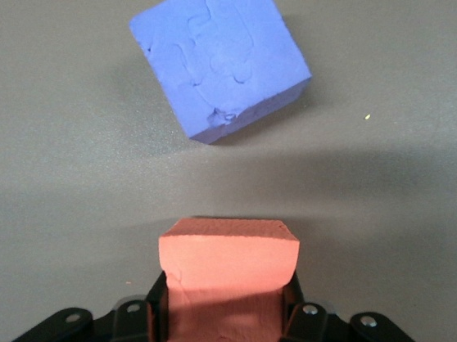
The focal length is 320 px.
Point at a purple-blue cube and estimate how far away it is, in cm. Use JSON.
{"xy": [219, 53], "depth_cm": 13.7}
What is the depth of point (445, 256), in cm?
19.8
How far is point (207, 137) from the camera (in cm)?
16.1
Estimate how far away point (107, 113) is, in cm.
19.6
